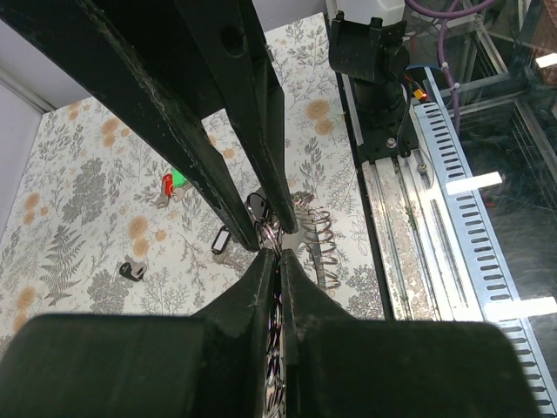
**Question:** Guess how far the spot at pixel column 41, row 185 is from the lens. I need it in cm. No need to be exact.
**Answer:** Approx. 70 cm

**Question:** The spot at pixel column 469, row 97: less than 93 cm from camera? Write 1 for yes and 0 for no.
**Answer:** 1

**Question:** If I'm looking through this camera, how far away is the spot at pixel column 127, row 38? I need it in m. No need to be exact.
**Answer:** Approx. 0.11 m

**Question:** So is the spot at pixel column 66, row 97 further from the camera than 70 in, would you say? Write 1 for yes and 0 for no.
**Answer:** 0

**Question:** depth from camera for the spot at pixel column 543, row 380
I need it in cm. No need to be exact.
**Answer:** Approx. 32 cm

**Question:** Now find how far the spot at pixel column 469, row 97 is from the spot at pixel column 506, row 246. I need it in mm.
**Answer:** Approx. 218 mm

